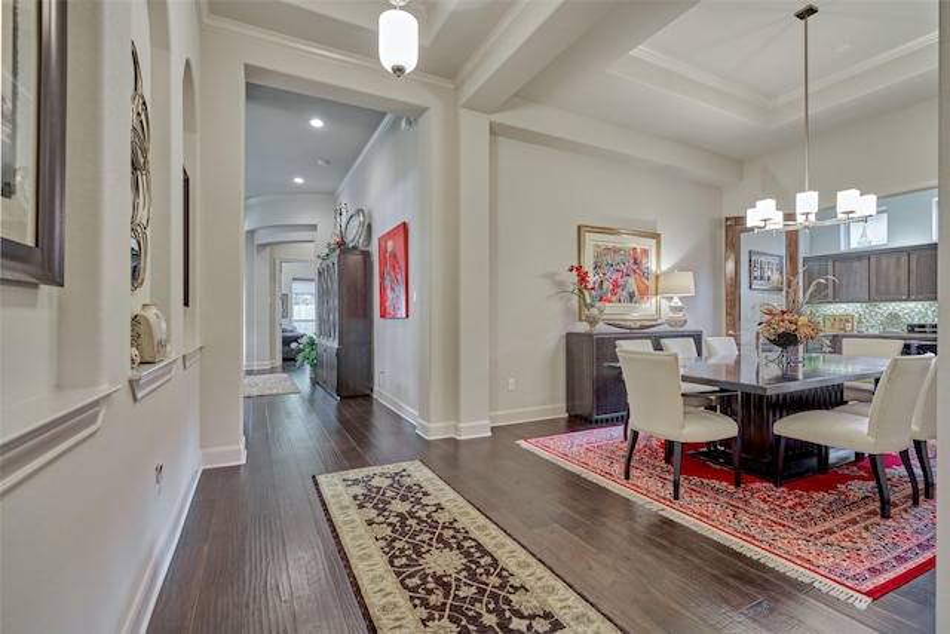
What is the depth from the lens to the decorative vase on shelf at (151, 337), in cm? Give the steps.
Opposite edges: (149, 303), (149, 363)
Real span parallel to the image plane ~ 24.2 cm
Span in pixels = 363 - 303 = 60 px
Focal length ~ 440 px
Depth = focal length * real span / span in pixels = 440 * 24.2 / 60 = 177.5 cm
